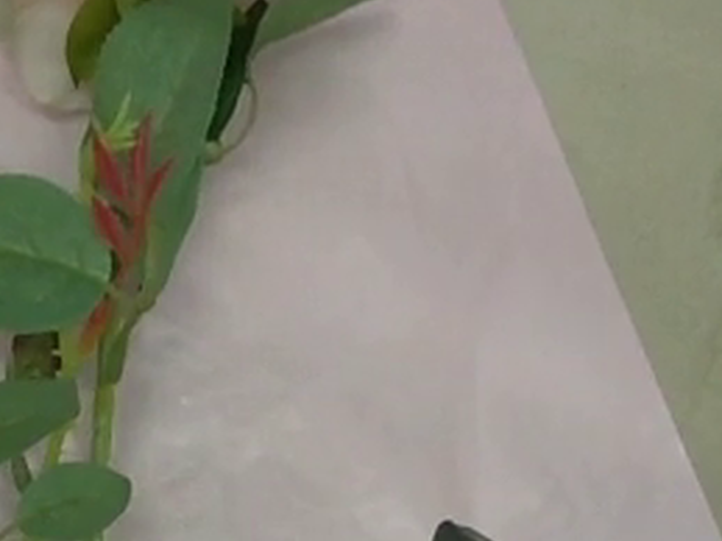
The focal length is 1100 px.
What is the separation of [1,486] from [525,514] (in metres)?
0.126

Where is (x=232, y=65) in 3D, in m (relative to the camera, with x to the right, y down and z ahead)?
(-0.029, -0.044, 0.247)

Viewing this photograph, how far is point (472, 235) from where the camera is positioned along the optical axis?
0.932 feet

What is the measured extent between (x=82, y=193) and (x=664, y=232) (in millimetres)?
156

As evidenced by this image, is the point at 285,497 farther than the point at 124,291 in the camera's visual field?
Yes

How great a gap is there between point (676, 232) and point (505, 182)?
4.8cm

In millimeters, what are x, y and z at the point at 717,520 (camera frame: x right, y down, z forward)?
(89, 63, 287)

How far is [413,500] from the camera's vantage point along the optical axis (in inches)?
10.42

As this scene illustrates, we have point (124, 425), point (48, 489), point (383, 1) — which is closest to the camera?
point (48, 489)

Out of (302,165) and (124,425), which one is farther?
(302,165)

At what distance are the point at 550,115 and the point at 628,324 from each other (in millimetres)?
57

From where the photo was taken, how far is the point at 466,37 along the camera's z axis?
296 millimetres

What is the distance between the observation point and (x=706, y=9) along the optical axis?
0.319 m

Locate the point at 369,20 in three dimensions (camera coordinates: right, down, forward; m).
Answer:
(0.001, -0.062, 0.289)

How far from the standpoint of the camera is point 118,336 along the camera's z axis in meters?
0.231

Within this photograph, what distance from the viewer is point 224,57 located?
24.1cm

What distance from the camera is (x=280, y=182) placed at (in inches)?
10.75

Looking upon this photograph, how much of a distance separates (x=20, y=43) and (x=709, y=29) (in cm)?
18.2

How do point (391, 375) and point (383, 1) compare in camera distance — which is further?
point (383, 1)

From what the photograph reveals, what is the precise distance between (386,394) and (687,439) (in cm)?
8.0

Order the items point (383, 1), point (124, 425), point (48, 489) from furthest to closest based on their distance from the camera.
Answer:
point (383, 1) → point (124, 425) → point (48, 489)

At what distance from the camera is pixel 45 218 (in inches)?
8.41

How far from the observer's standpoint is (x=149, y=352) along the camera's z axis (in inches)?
10.01
